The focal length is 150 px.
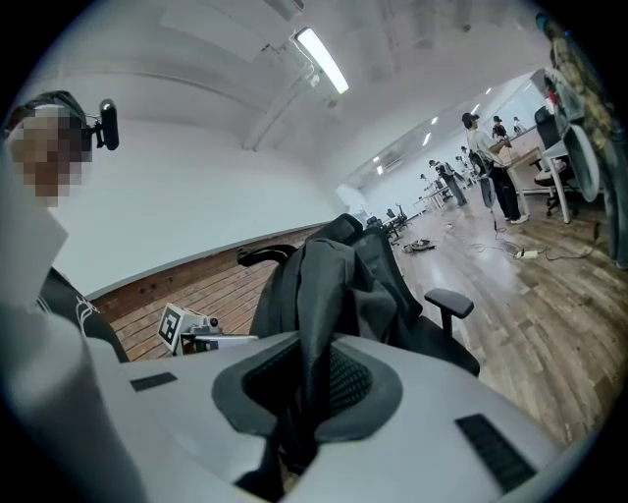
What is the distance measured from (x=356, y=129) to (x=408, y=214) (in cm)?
339.0

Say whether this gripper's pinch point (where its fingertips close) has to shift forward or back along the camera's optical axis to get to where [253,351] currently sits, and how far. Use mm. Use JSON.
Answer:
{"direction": "back", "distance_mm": 34}

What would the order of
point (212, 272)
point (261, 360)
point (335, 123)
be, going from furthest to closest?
point (335, 123) → point (212, 272) → point (261, 360)

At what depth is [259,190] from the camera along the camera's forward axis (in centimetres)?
151.0

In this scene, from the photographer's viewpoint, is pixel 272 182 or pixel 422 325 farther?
pixel 272 182

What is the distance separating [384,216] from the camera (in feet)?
15.21

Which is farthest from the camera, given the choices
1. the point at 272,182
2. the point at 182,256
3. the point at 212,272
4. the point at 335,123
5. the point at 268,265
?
the point at 335,123

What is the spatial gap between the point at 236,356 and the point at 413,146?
19.617ft

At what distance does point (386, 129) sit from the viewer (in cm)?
219.8

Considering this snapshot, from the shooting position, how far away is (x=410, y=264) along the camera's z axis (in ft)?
7.58

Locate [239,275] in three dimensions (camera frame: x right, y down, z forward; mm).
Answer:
(-576, 163, 1071)

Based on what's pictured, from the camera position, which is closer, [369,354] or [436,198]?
[369,354]

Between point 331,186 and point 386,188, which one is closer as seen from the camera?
point 331,186

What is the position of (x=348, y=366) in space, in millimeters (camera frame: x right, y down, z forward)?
(19, 63, 70)

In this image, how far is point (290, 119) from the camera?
1793 mm

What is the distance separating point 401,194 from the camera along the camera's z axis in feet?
14.62

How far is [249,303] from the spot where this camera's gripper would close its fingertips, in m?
1.08

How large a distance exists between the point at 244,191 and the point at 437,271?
256.6 centimetres

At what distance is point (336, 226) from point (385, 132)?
2898mm

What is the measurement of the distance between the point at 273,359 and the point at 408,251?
11.308ft

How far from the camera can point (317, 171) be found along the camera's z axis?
3.09 meters

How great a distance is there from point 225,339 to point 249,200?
1417mm

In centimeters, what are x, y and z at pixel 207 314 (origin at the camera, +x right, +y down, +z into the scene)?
(-67.2, 38.0, 77.7)

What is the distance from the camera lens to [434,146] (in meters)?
3.40

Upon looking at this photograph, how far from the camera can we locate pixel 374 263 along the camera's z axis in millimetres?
768

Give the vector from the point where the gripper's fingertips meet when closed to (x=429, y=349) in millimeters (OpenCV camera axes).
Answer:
(486, 342, 354)

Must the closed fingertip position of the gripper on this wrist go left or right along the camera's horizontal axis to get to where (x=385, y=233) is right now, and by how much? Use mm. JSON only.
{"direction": "right", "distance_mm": 390}
